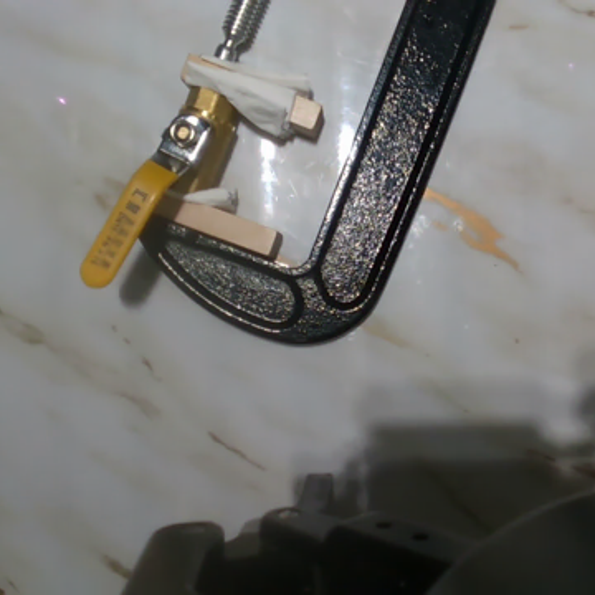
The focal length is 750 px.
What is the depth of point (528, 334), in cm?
42.7
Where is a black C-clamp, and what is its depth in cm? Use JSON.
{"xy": [301, 304], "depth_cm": 41.5}
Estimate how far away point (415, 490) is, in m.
0.43
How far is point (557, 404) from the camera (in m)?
0.43
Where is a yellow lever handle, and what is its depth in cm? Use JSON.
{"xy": [154, 179], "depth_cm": 36.5}
